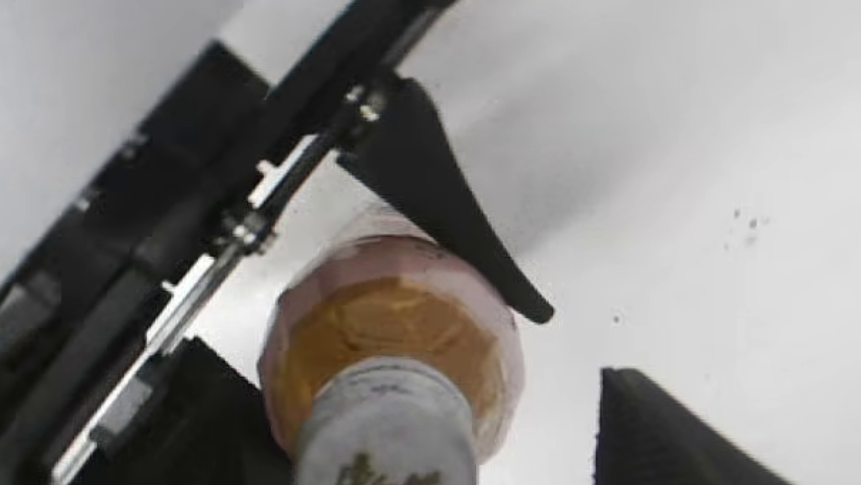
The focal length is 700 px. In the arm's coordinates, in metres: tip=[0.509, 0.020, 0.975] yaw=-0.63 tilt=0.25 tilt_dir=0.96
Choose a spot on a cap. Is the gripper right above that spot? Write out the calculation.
Cap: pixel (385, 484)
Where the gripper would land: (422, 425)
Gap right in the image ≈ -0.006 m
Gap up in the image ≈ -0.005 m
Image right, in the arm's axes = (cos(yaw), sin(yaw)) = (cos(-0.63), sin(-0.63)) = (0.808, -0.589)
Image up, in the arm's axes = (-sin(yaw), cos(yaw)) = (0.589, 0.808)
Move = gap right × image right + gap up × image up = -0.006 × (0.808, -0.589) + (-0.005) × (0.589, 0.808) = (-0.008, -0.001) m
Target = tip + move = (0.509, 0.020) + (-0.008, -0.001) = (0.501, 0.019) m
Distance to move = √((-0.008)² + (-0.001)²) = 0.008 m
Lined up (within 0.02 m)? 0.008 < 0.02, so yes
